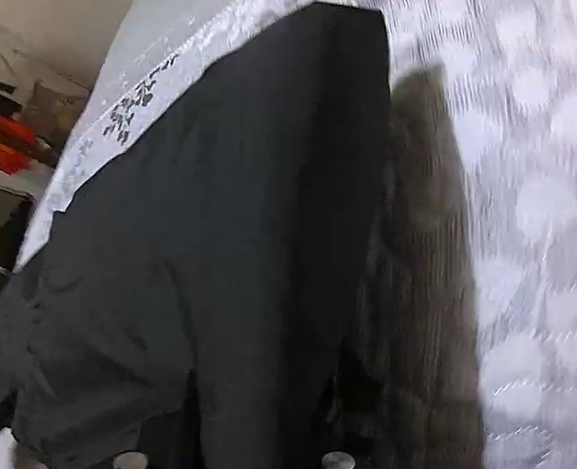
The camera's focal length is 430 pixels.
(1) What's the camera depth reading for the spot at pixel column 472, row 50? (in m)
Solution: 0.157
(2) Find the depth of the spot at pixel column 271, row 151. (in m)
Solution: 0.109
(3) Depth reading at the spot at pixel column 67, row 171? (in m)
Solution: 0.738
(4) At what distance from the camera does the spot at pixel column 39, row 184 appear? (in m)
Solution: 2.244
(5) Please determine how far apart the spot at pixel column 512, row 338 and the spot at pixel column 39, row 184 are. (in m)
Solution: 2.670
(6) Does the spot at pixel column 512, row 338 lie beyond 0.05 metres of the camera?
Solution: yes
